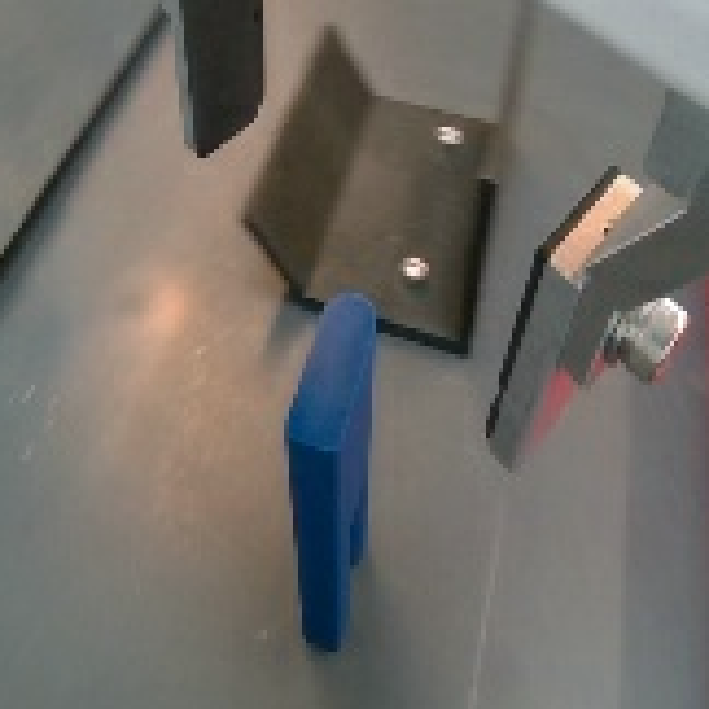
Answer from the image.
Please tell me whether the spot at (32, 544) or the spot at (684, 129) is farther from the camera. The spot at (32, 544).
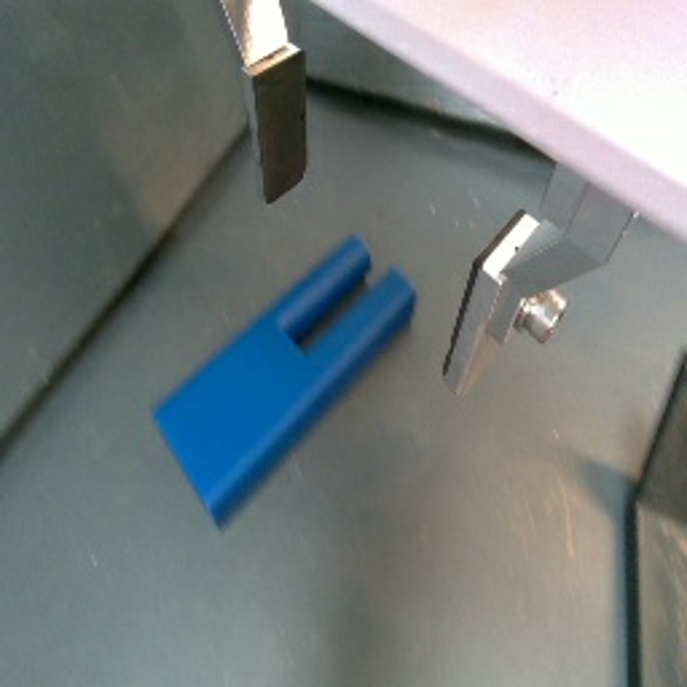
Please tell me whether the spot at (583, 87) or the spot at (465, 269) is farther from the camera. The spot at (465, 269).
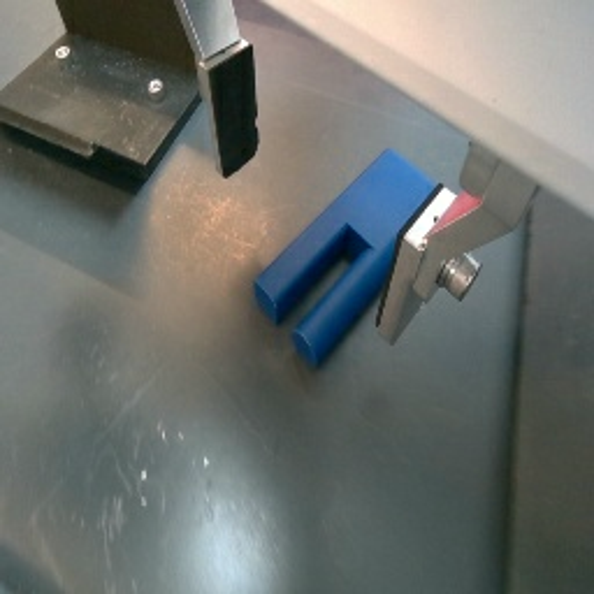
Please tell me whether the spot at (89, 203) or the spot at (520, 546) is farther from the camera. The spot at (89, 203).
